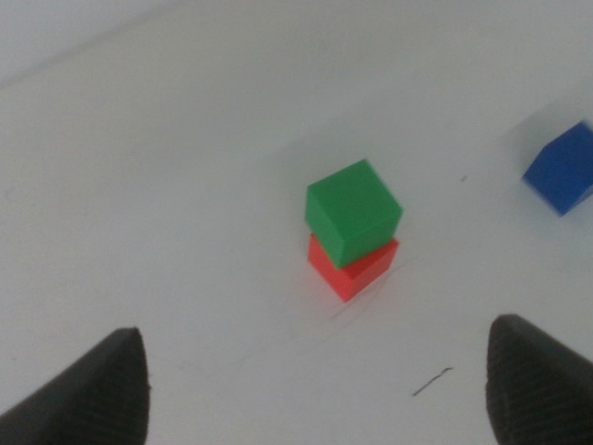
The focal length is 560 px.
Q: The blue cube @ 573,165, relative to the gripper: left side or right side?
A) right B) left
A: A)
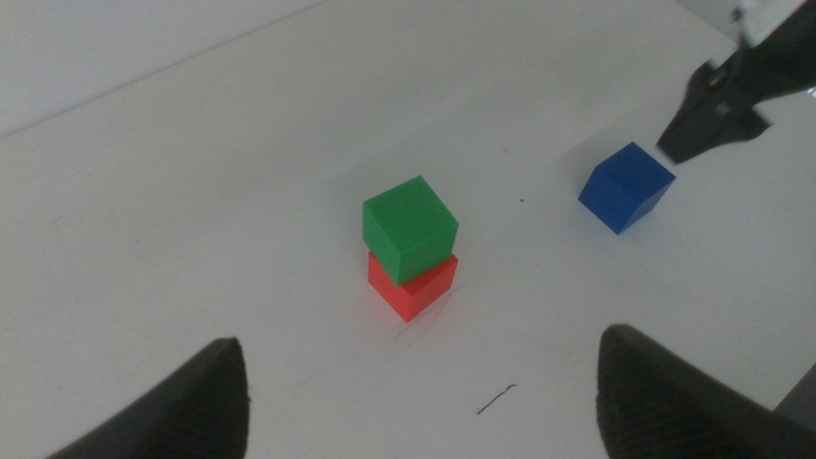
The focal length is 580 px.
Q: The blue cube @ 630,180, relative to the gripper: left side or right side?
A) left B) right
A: B)
